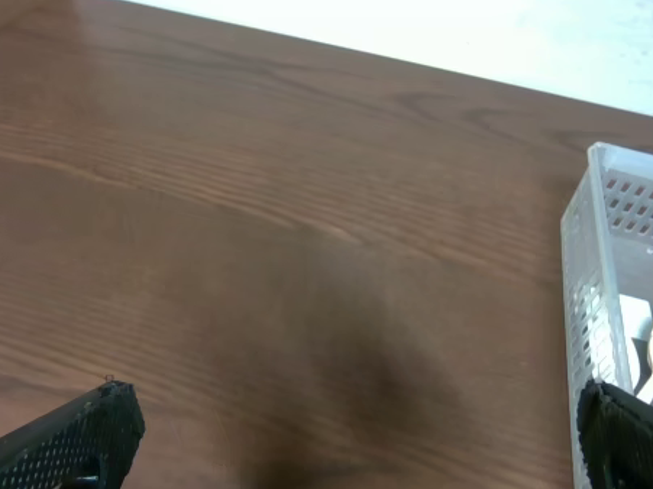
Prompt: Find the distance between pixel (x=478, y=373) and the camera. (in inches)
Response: That's 14 inches.

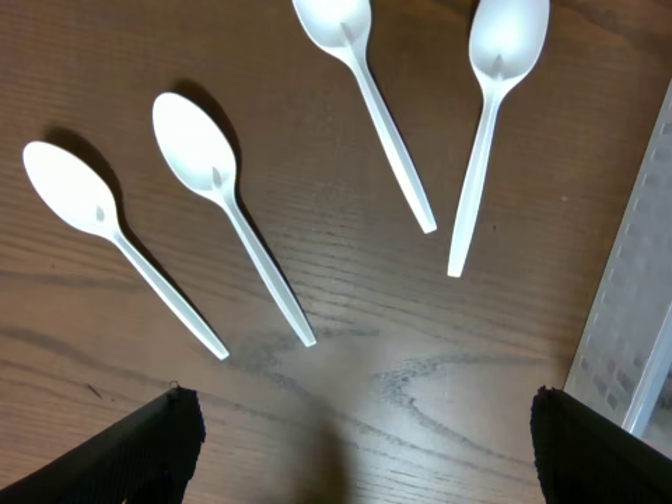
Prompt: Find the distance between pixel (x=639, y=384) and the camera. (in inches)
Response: That's 7 inches.

